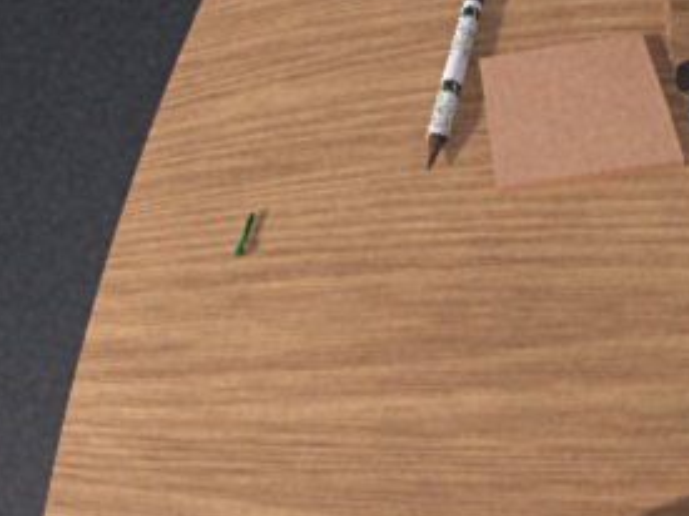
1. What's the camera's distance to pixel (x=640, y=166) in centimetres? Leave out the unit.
26.0
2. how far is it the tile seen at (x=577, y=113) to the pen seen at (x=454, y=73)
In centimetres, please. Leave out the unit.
6.0
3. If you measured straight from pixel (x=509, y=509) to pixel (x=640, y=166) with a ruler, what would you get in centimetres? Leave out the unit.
14.2
